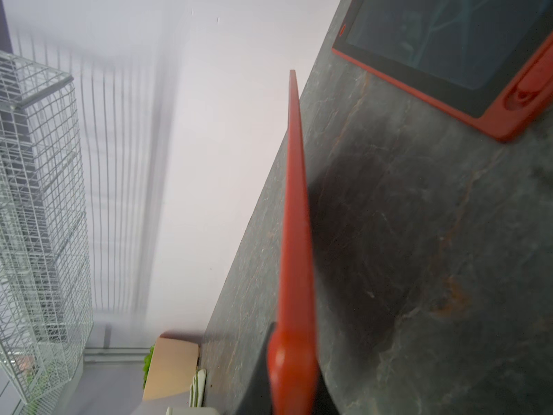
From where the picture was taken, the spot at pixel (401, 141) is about 0.140 metres away.
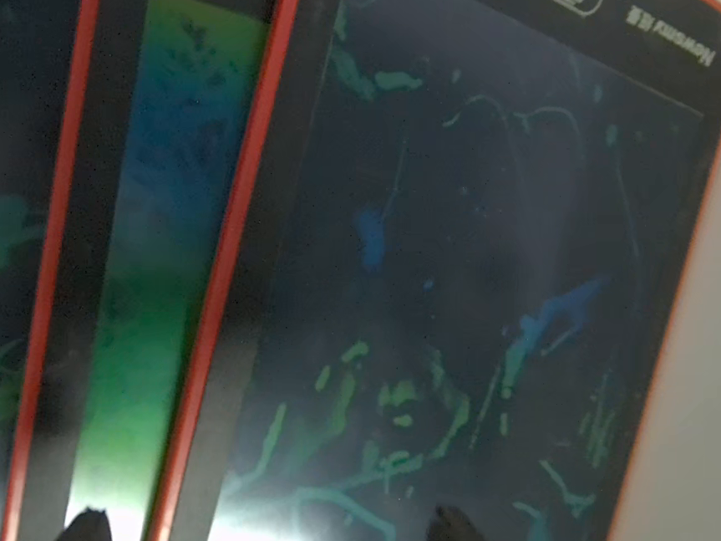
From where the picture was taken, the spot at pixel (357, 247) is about 0.131 metres away.
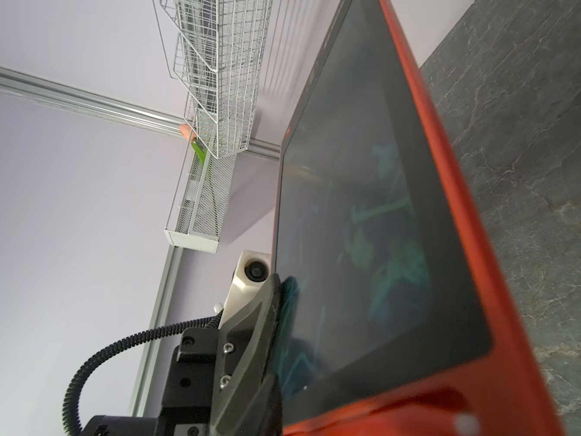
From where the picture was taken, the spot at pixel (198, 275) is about 0.716 metres away.
